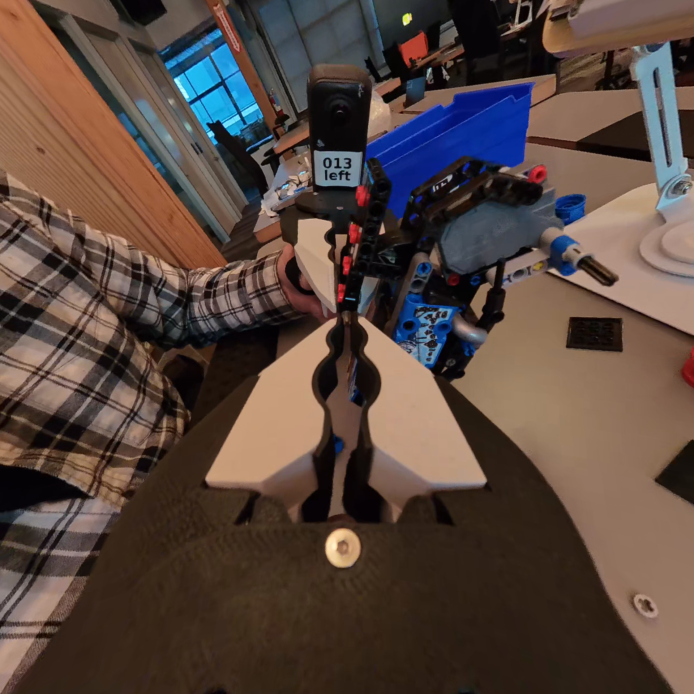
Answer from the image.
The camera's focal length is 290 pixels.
1. Would you say the spot at (x=324, y=107) lies more than 30 cm from where the camera is? Answer in JSON.
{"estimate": false}
2. Work out how far the spot at (x=542, y=127) is from the camera's viewpoint. Use centimeters. A rough figure will do. Answer in JSON.
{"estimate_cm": 54}
3. Find the distance between the spot at (x=644, y=644) and the spot at (x=369, y=397). Use centimeters. A rough figure will do. Answer in JSON.
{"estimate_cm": 16}
4. The spot at (x=369, y=397) nearer to the lens than the spot at (x=171, y=317)? Answer in JSON.
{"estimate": true}
